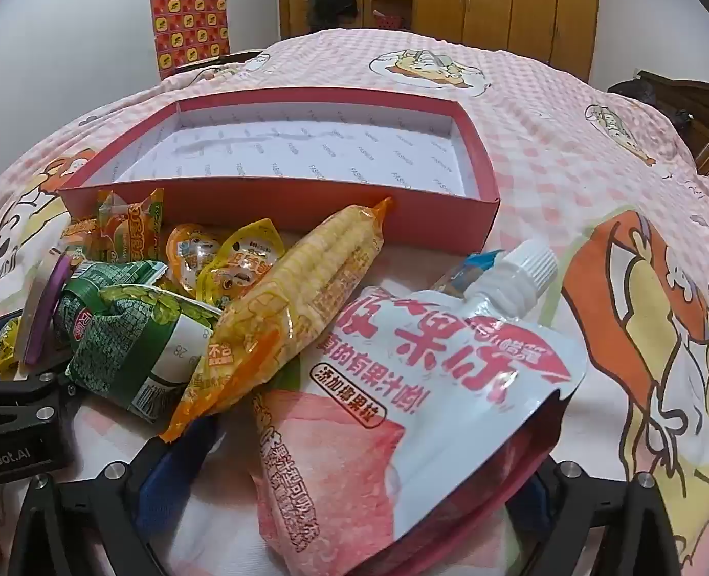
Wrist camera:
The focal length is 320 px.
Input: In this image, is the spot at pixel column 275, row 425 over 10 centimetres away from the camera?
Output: No.
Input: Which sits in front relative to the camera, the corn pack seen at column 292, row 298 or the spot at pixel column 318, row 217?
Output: The corn pack seen at column 292, row 298.
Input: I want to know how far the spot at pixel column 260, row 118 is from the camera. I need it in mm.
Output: About 267 millimetres.
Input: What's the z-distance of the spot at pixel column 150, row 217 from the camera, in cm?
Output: About 12.9 centimetres.
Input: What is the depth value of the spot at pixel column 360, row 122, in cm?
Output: About 25.6 centimetres.
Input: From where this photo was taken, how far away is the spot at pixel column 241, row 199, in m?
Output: About 0.139 metres.
